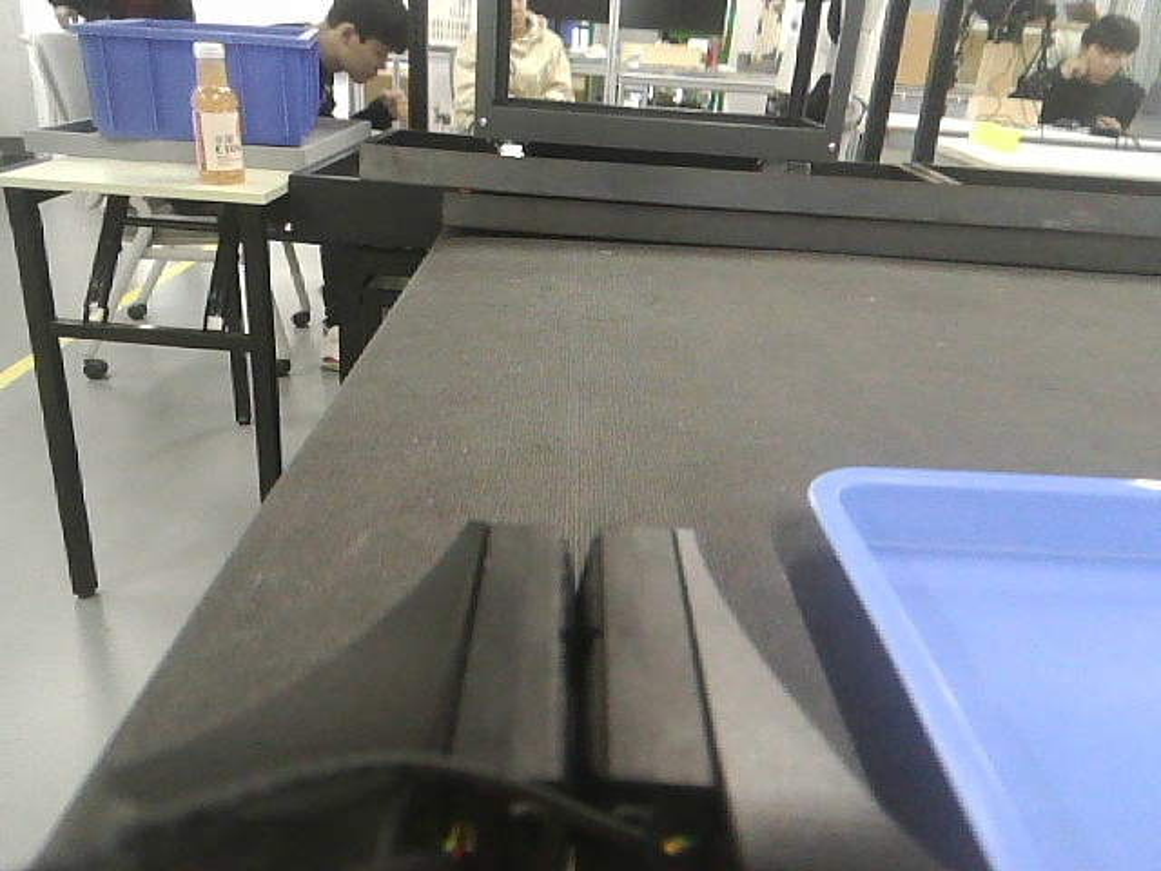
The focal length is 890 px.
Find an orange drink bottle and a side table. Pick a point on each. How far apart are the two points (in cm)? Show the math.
Orange drink bottle: at (220, 113), depth ~ 124.5 cm
Side table: at (147, 178), depth ~ 129.3 cm
Offset across the image ~ 14.5 cm
Depth offset = 129.3 - 124.5 = 4.8 cm
Distance = sqrt(offset across the image**2 + depth offset**2) = sqrt(14.5**2 + 4.8**2) = 15.3 cm
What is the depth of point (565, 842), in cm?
6.9
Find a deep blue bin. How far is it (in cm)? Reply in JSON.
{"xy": [191, 82], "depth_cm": 131.0}
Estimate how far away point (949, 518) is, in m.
0.431
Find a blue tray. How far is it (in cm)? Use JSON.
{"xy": [1016, 636], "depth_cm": 37.3}
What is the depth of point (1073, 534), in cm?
43.4
